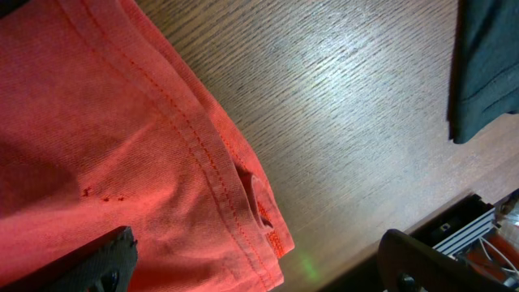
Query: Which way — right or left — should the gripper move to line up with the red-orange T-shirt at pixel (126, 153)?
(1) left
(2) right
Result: 1
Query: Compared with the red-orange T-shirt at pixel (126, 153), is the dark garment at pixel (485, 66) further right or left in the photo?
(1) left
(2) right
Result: 2
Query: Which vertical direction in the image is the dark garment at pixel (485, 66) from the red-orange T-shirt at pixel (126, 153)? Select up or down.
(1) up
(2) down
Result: 1
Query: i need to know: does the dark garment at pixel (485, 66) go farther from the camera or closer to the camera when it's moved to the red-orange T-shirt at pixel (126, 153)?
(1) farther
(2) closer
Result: 2
